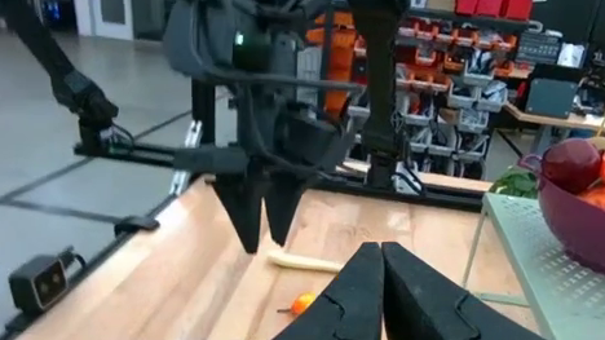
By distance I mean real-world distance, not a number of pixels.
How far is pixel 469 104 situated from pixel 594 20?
8.701ft

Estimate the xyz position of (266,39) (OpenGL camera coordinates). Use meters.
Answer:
(-0.029, 0.110, -0.361)

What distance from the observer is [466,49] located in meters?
2.20

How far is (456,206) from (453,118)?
5.559 feet

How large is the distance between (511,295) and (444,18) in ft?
6.40

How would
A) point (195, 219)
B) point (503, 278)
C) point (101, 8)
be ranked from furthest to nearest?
point (101, 8)
point (195, 219)
point (503, 278)

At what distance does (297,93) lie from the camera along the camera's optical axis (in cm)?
39.3

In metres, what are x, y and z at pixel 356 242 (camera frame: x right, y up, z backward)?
(0.087, -0.117, -0.663)

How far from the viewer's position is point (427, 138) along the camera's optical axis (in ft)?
7.77

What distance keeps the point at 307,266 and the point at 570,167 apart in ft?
1.17

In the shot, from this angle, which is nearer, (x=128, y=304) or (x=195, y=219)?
(x=128, y=304)

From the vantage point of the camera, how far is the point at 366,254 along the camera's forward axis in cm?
9.6

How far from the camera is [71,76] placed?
84.7 centimetres

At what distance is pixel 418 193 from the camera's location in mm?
818

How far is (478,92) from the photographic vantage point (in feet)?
7.26

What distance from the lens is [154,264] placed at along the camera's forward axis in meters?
0.57

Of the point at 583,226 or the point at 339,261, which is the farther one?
the point at 339,261

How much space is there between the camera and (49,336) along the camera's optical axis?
0.44m

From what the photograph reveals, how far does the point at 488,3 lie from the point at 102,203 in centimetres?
235.2

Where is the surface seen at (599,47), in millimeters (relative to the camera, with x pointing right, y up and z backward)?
(2807, 1165, -3752)

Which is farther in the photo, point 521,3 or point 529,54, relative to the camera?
point 529,54

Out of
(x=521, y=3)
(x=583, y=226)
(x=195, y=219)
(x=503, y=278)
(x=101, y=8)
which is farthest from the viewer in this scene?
(x=101, y=8)

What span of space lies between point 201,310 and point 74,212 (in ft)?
6.90
